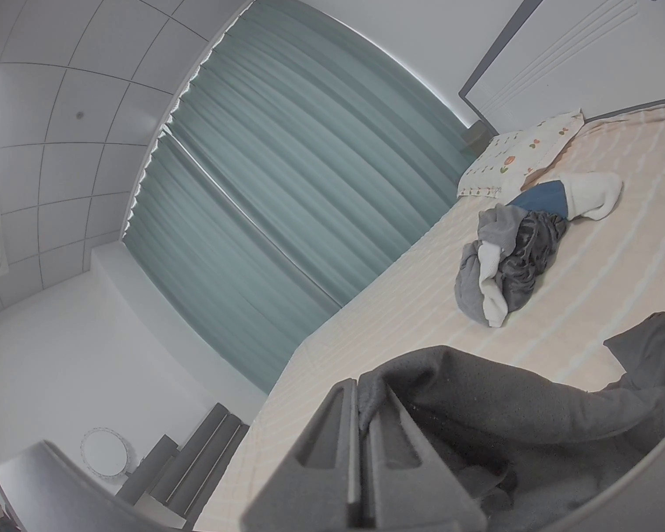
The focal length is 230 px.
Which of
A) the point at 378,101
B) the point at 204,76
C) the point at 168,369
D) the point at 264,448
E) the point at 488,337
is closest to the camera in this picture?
the point at 488,337

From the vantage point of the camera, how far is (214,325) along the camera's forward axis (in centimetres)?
240.4

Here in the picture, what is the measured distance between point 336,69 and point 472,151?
1177 millimetres

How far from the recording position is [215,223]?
2.001 metres

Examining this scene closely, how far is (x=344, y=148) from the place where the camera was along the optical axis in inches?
61.19

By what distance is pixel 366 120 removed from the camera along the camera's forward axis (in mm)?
1462

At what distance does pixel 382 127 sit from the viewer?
4.771ft

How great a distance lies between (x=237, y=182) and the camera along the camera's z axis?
1824mm

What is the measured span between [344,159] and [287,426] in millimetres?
1632

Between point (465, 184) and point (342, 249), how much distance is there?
1023 millimetres

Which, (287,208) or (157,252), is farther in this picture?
(157,252)

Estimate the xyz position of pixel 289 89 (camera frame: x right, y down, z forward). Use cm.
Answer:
(-36.4, -137.2, 149.4)

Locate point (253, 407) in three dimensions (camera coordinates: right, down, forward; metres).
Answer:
(-0.953, 1.650, 2.361)

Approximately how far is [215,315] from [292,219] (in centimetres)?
144.7

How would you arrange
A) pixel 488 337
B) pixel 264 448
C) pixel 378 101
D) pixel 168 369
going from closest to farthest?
pixel 488 337, pixel 264 448, pixel 378 101, pixel 168 369

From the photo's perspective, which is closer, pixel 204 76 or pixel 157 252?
pixel 204 76

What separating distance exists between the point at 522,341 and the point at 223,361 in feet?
9.639

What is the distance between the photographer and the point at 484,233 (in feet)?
1.272

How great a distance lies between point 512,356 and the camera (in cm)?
28.4

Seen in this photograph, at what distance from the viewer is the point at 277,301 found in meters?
2.096

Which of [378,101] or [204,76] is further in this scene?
[204,76]

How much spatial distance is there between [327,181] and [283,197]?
1.264 ft

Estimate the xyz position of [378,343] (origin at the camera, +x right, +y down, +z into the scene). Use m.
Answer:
(0.150, 0.258, 0.727)
